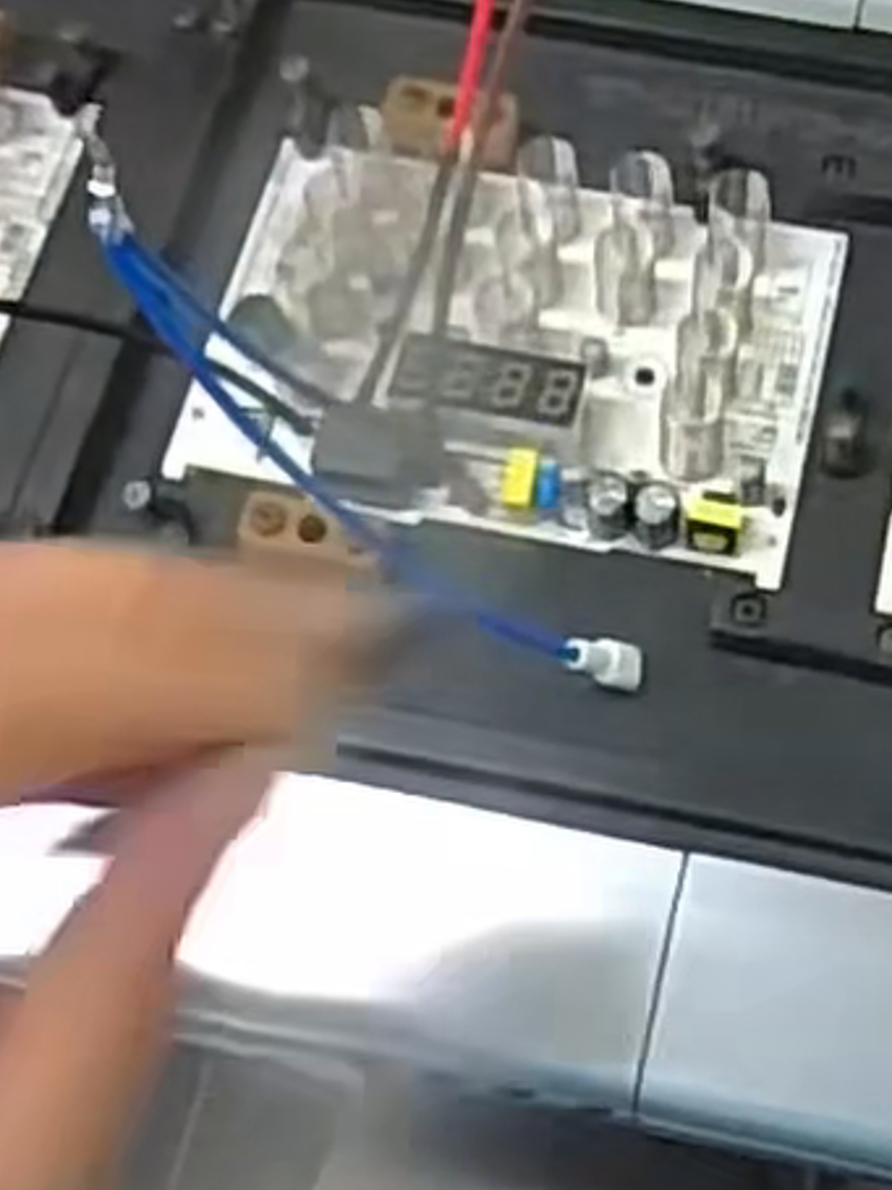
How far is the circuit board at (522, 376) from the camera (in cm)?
37.3
